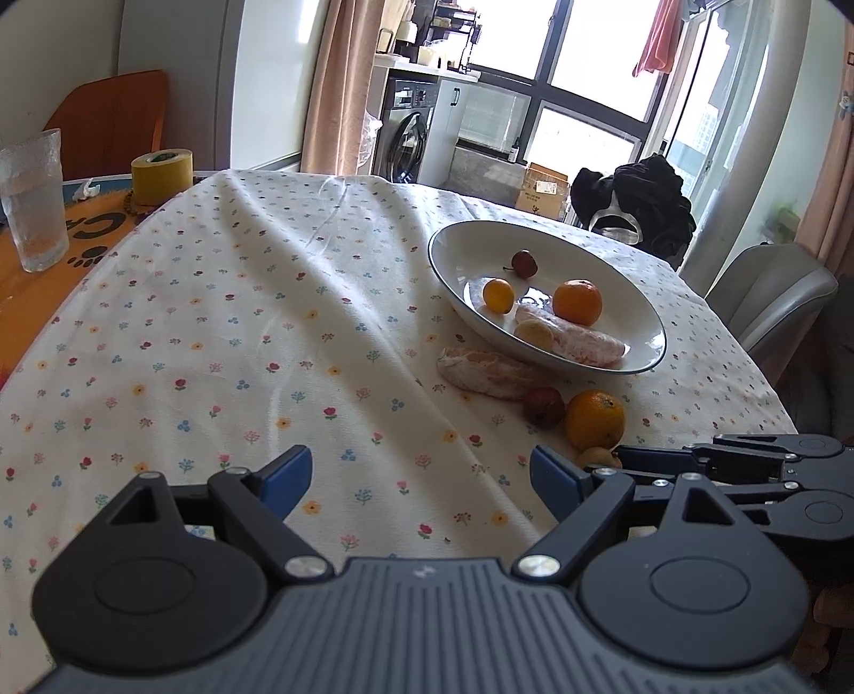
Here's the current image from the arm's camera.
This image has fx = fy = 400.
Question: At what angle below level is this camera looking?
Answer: approx. 40°

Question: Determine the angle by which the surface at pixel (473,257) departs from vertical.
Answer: approx. 52°

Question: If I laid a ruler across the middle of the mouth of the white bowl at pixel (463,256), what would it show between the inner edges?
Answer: approx. 19.4cm

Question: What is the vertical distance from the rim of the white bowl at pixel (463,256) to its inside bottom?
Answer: approx. 3.2cm

